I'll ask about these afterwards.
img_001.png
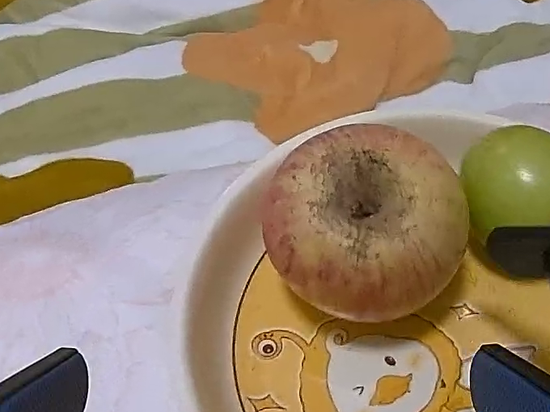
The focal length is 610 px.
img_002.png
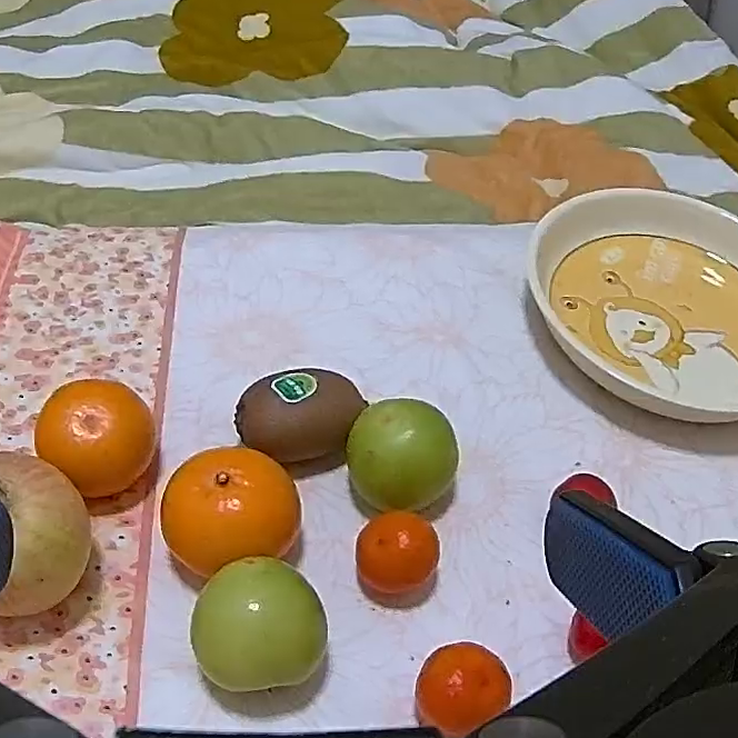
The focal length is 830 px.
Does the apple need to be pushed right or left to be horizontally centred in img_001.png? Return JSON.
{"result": "left"}
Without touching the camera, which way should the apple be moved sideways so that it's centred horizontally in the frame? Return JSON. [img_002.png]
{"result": "right"}
